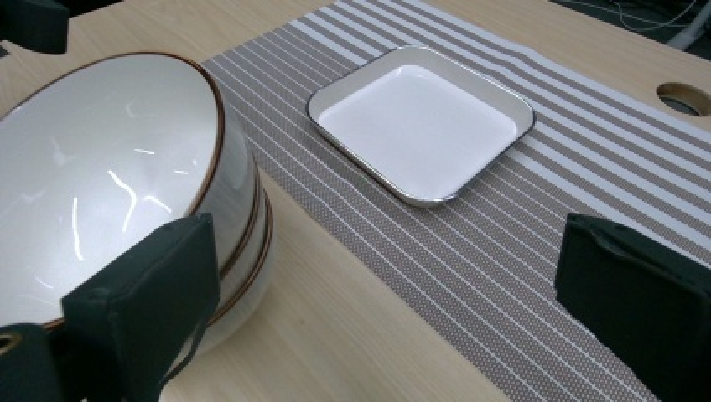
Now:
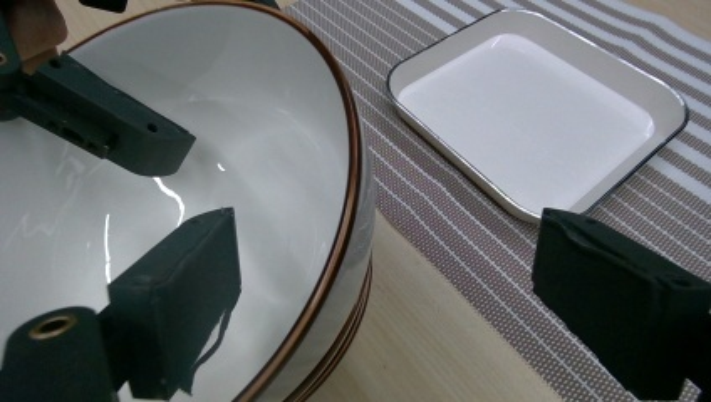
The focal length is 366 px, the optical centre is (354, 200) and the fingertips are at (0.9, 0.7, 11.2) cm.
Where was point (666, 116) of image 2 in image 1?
[523, 120]
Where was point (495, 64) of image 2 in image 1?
[399, 89]
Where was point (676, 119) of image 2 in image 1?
[528, 121]
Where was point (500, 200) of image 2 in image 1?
[394, 191]
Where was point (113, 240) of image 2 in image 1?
[79, 221]
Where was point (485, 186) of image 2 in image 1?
[385, 183]
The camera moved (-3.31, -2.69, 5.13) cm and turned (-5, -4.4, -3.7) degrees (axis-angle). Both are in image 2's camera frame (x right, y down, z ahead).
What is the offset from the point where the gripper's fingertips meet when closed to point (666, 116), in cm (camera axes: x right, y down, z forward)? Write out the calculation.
Same point in image 1: (523, 120)
Lens distortion: small
With the camera's turn undone = (523, 120) rotated by (5, 4.4, 3.7) degrees = (569, 95)
Disparity in x = 569 − 666 = -97 px
Pixels from centre = 569 − 354 = 215 px
Depth = (focal length × move right − pixels from centre × move ahead) / disparity = (366 × (-3.31) − 215 × 5.13) / (-97) = (-1211.46 − 1102.95) / (-97) = -2314.41 / (-97) = 23.9 cm
Right of the camera ≈ 20.6 cm
Down from the camera ≈ -5.5 cm
Offset = (right, down, depth) − fingertips = (20.6, -5.5, 23.9) − (0.9, 0.7, 11.2) = (19.7, -6.2, 12.7) cm
If I closed now, would that point be between the fingertips? no
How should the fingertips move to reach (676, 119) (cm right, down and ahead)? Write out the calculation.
Same point in image 1: (528, 121)
Lens distortion: small
With the camera's turn undone = (528, 121) rotated by (5, 4.4, 3.7) degrees = (574, 96)
Disparity in x = 574 − 676 = -102 px
Pixels from centre = 574 − 354 = 220 px
Depth = (focal length × move right − pixels from centre × move ahead) / disparity = (366 × (-3.31) − 220 × 5.13) / (-102) = (-1211.46 − 1128.6) / (-102) = -2340.06 / (-102) = 22.9 cm
Right of the camera ≈ 20.4 cm
Down from the camera ≈ -5.1 cm
Offset = (right, down, depth) − fingertips = (20.4, -5.1, 22.9) − (0.9, 0.7, 11.2) = (19.5, -5.8, 11.7) cm
If I closed now, would that point be between the fingertips? no
